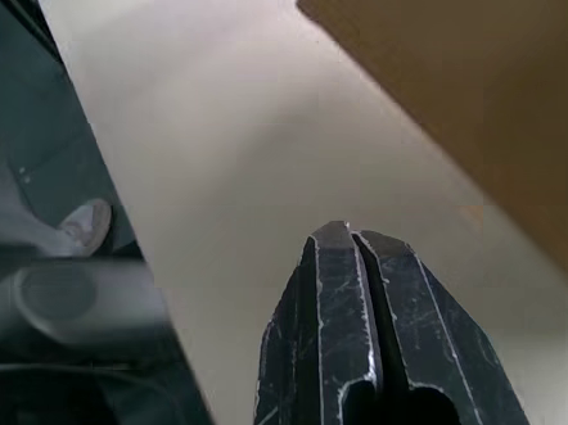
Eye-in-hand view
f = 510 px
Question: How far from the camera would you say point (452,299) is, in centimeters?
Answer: Approx. 7.0 cm

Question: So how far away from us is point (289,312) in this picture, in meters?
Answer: Approx. 0.070 m

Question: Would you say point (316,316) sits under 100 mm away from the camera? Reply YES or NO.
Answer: YES

